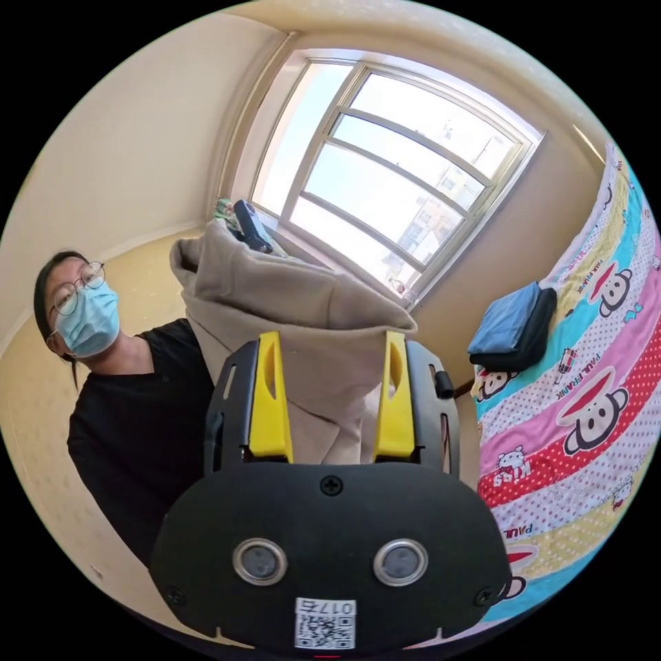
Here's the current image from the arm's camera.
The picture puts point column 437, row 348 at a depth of 1.06 m.
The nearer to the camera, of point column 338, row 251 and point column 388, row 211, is point column 388, row 211.
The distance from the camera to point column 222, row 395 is 0.07 m.
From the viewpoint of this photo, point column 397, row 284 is 1.06 m away.
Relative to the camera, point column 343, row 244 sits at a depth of 1.15 m.
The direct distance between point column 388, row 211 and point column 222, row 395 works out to 1.20 m.
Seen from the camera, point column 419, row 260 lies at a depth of 1.00 m.
